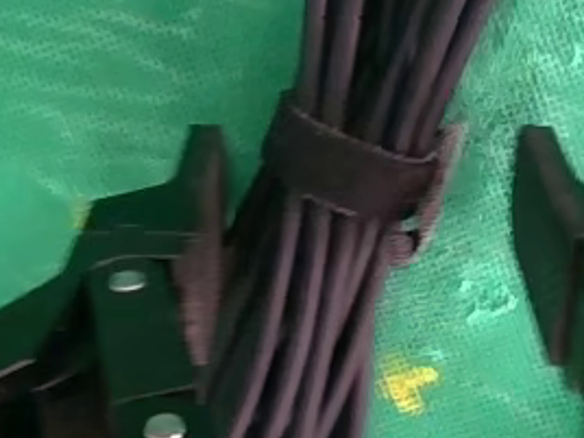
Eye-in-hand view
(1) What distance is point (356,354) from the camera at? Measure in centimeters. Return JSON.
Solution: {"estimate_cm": 16.4}
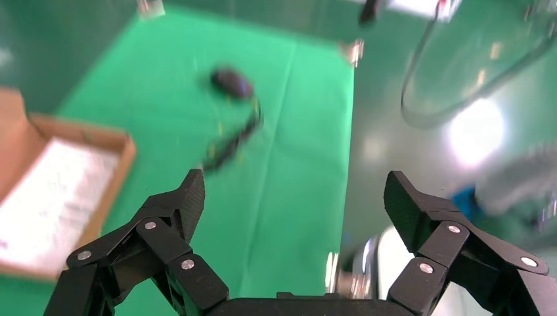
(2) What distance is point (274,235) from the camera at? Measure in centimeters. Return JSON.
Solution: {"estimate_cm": 48.9}
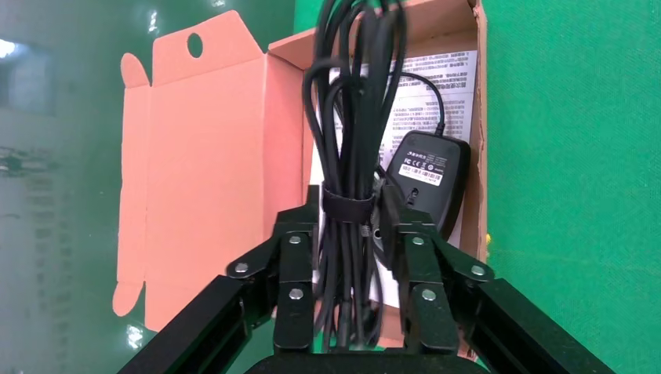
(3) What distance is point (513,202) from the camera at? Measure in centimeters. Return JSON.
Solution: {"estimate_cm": 22.6}
